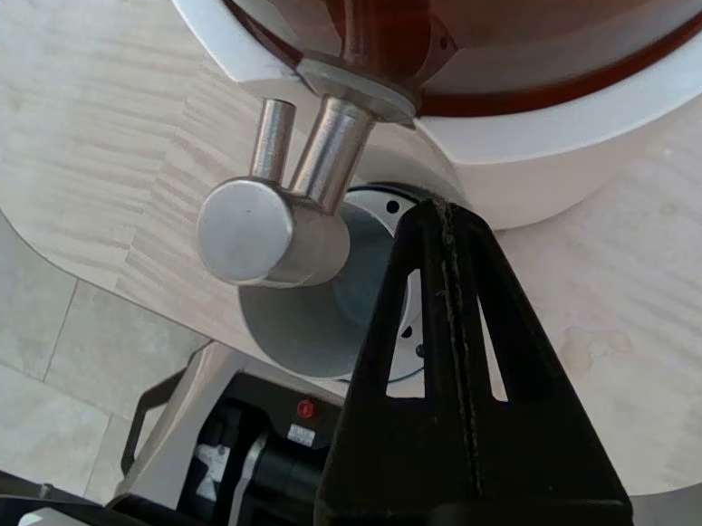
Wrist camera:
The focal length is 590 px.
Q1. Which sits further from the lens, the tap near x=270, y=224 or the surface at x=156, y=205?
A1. the surface at x=156, y=205

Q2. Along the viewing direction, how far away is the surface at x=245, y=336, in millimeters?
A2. 422 mm

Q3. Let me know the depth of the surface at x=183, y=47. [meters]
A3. 0.443 m

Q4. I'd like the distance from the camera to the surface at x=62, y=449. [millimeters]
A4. 1372 mm

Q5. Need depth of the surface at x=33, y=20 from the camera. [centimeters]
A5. 47.6 cm

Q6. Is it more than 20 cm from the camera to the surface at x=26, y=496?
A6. yes

